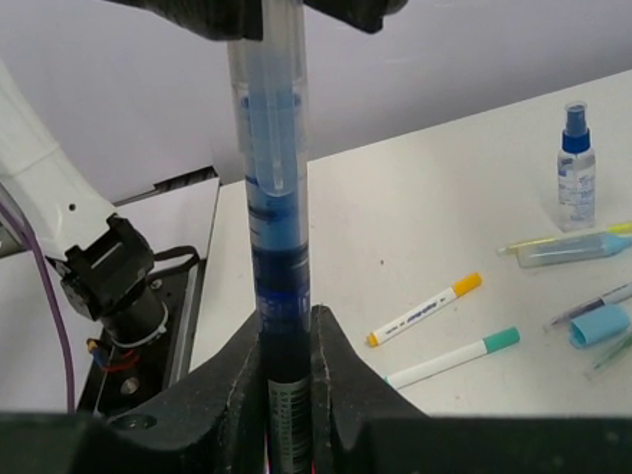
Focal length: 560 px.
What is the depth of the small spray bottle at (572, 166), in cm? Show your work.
Real span ≈ 3.1 cm
Endpoints: (558, 166), (595, 166)
Span in pixels = 595 − 558 = 37 px
Distance = focal length × real span / span in pixels = 560 × 3.1 / 37 = 46.9 cm
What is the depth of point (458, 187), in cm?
65.2
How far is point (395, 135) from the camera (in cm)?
82.7
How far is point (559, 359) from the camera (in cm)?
44.5
